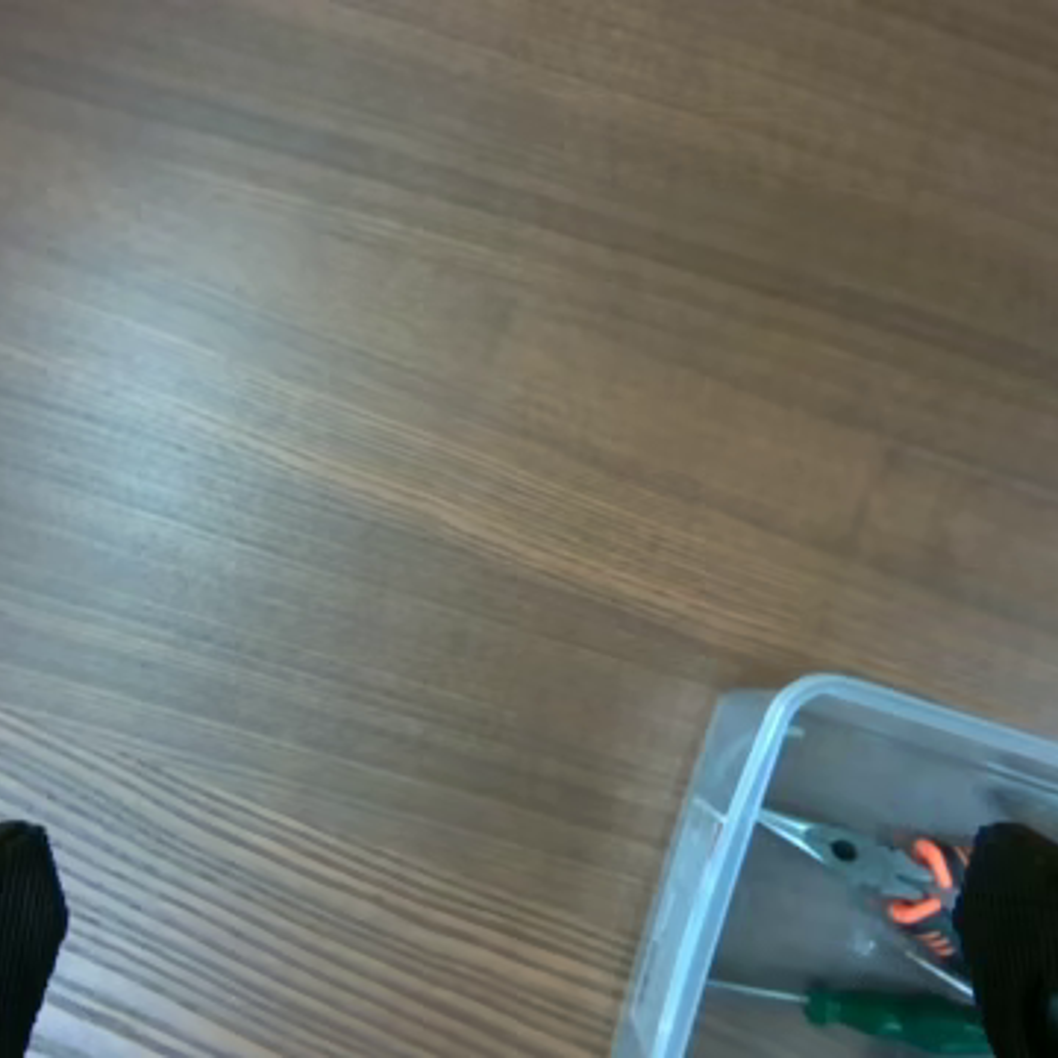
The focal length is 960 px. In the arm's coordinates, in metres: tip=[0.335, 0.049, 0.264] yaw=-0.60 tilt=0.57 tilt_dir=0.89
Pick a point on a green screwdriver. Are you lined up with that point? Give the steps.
Green screwdriver: pixel (841, 1009)
Where the gripper would land: (479, 699)
Error right in the image ≈ 0.140 m
Error up in the image ≈ -0.116 m
Image right, in the arm's axes = (cos(yaw), sin(yaw)) = (cos(-0.60), sin(-0.60)) = (0.825, -0.565)
Image up, in the arm's axes = (-sin(yaw), cos(yaw)) = (0.565, 0.825)
Move = error right × image right + error up × image up = 0.140 × (0.825, -0.565) + (-0.116) × (0.565, 0.825) = (0.050, -0.175) m
Target = tip + move = (0.335, 0.049) + (0.050, -0.175) = (0.385, -0.126) m
Length of the move = √(0.050² + (-0.175)²) = 0.182 m
Lined up (within 0.02 m)? 0.182 ≥ 0.02, so no
